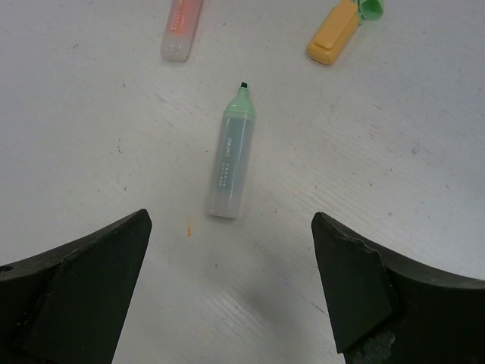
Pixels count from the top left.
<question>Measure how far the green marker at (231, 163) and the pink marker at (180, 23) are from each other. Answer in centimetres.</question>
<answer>Somewhere around 13 centimetres.</answer>
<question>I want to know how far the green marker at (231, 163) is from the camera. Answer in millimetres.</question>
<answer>Roughly 213 millimetres from the viewpoint.</answer>
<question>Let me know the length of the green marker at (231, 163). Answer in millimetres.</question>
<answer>It comes to about 104 millimetres.</answer>
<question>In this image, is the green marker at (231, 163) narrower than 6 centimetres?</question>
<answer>yes</answer>
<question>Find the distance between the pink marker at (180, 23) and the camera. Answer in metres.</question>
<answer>0.24 metres from the camera.</answer>
